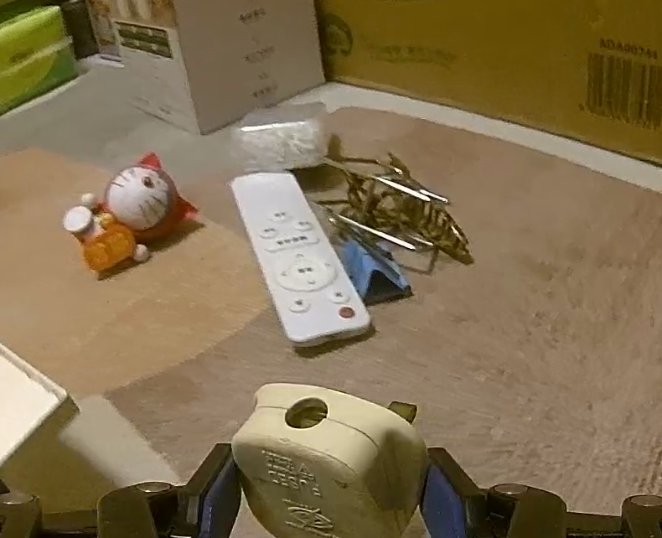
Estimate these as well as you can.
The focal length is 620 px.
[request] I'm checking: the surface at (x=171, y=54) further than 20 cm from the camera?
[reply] Yes.
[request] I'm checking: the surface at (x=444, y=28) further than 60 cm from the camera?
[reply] No.
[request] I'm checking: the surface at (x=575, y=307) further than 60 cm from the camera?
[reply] No.
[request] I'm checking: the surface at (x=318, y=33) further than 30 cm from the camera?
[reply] Yes.
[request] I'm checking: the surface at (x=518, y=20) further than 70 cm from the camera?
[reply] No.
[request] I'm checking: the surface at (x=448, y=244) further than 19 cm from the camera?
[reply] Yes.
